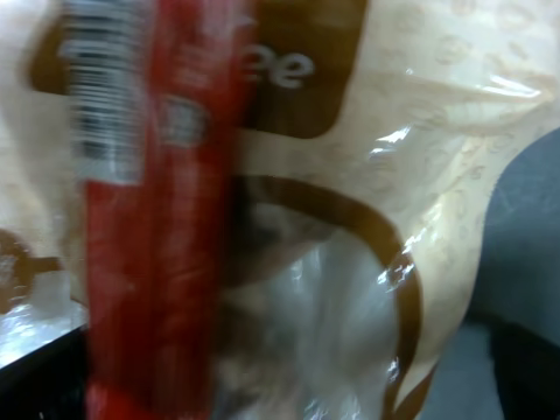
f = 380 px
| estimated depth of the surface at (286, 329) | 9 cm |
| camera depth of the surface at (408, 261) | 8 cm |
| the surface at (365, 16) observed depth | 8 cm |
| the surface at (301, 387) depth (from camera) | 9 cm |
